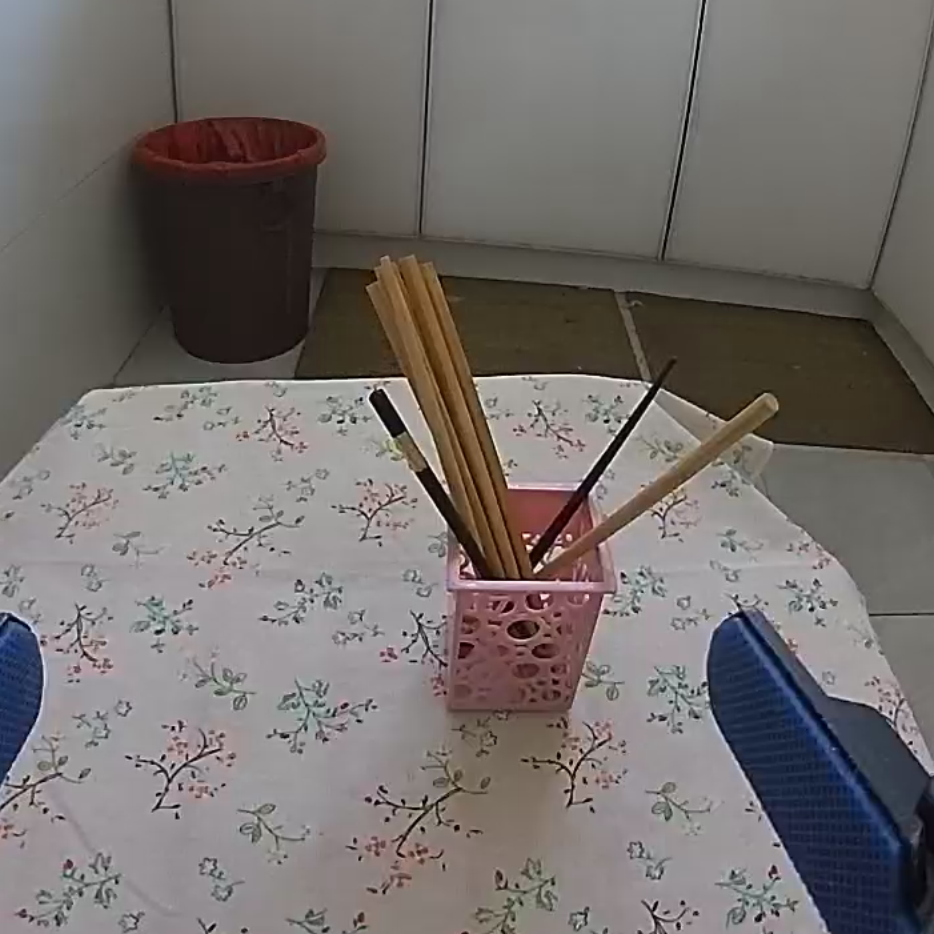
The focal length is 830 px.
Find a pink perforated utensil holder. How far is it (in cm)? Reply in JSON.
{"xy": [516, 640], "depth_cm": 38.0}
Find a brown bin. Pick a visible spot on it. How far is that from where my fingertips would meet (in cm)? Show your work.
Where the fingertips would meet: at (379, 610), depth ≈ 13.1 cm
Brown bin: at (228, 188), depth ≈ 99.3 cm
Ahead = object depth - fingertip depth = 99.3 - 13.1 = 86.2 cm
Right of the fingertips ≈ -18.9 cm
Down from the fingertips ≈ -29.4 cm
Straight-line distance = √(ahead² + right² + down²) = √(86.2² + (-18.9)² + (-29.4)²) = 93.0 cm
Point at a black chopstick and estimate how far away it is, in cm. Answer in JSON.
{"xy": [568, 513], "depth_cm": 41.1}
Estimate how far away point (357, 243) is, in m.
1.350
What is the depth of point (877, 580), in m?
0.825
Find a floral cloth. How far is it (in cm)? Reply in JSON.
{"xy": [264, 928], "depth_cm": 30.8}
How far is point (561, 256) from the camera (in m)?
1.337
